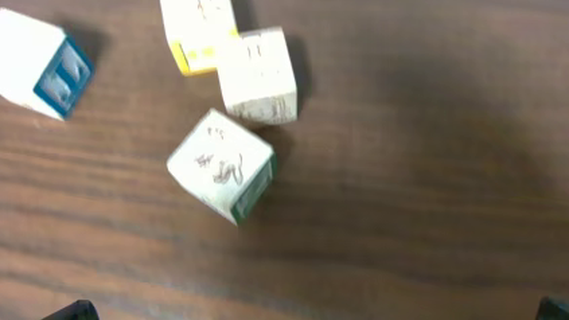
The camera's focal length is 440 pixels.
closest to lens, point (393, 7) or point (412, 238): point (412, 238)
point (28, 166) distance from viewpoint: 20.0 cm
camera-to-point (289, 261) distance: 18.4 cm
